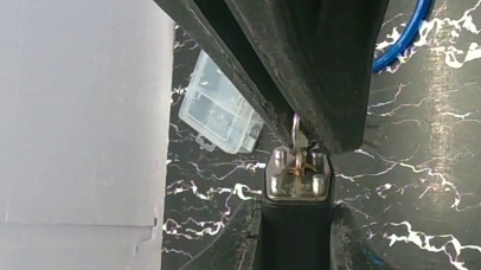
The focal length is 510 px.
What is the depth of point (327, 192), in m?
0.13
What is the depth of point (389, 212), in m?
0.55
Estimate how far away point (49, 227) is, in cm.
71.4
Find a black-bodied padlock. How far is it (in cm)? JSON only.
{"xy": [294, 235], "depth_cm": 12.6}
